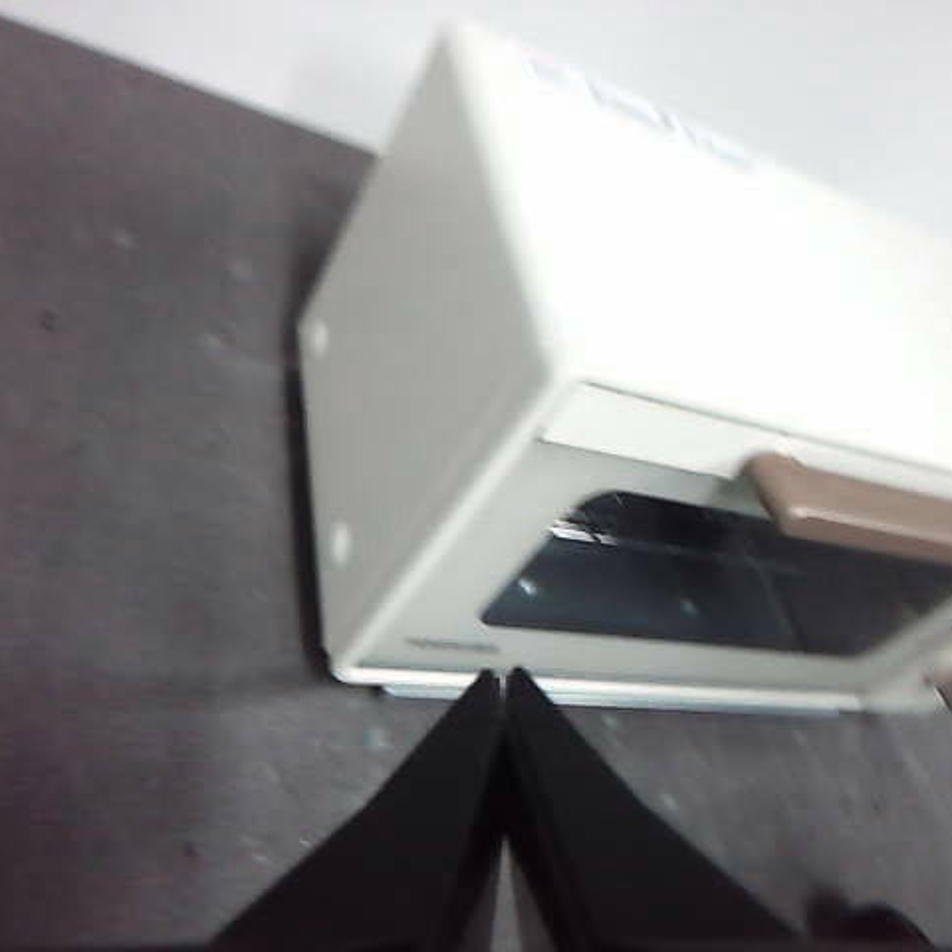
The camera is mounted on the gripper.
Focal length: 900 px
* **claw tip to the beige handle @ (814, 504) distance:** 18.0 cm.
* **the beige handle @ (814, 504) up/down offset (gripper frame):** Down by 3.3 cm.
